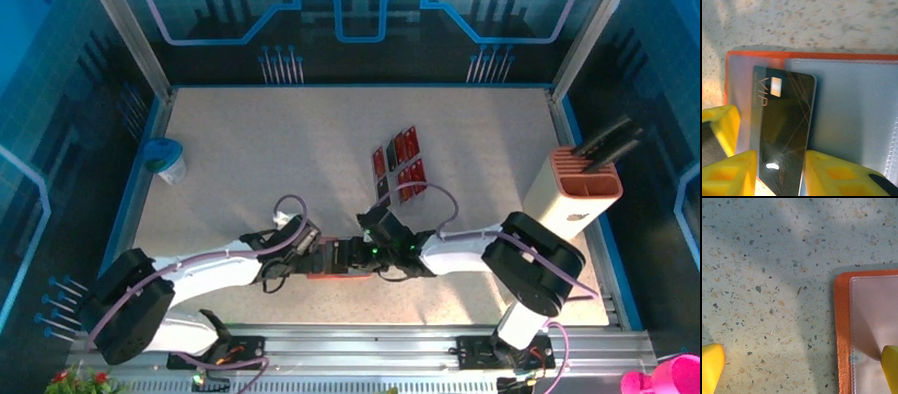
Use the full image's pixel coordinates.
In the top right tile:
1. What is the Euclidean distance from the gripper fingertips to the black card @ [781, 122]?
around 2.4 centimetres
